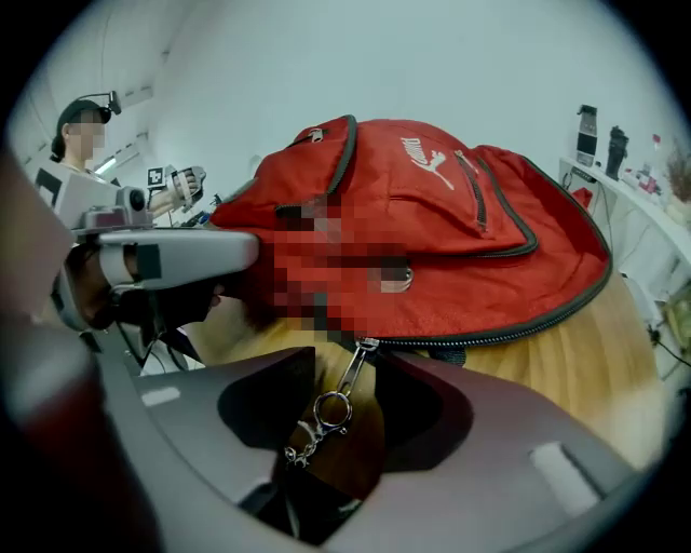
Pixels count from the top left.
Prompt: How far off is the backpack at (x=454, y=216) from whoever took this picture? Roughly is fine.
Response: About 12 cm.

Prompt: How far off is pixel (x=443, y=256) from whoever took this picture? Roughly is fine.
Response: About 12 cm.

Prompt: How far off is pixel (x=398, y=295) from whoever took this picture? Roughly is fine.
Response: About 12 cm.

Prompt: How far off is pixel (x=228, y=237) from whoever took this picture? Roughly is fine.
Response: About 9 cm.

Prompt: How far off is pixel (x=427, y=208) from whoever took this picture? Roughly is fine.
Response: About 11 cm.

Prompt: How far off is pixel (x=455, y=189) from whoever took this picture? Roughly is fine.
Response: About 13 cm.

